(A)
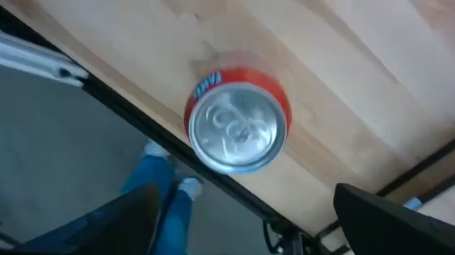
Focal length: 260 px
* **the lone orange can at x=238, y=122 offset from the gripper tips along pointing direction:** 4.9 cm.
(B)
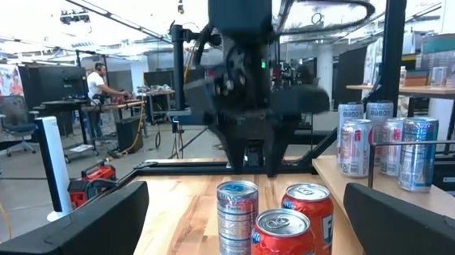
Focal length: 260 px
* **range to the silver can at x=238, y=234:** 31.7 cm.
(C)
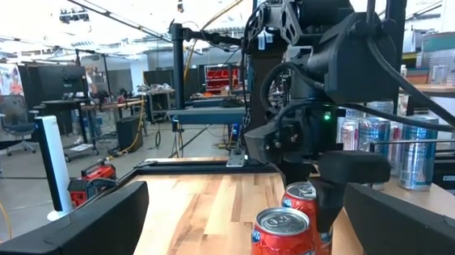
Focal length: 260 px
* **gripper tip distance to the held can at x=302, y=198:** 22.1 cm.
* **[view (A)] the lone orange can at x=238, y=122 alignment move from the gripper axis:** 0.2 cm left, then 1.8 cm up.
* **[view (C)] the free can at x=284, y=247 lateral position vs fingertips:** 4.5 cm right.
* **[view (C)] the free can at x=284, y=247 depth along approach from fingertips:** 9.9 cm.
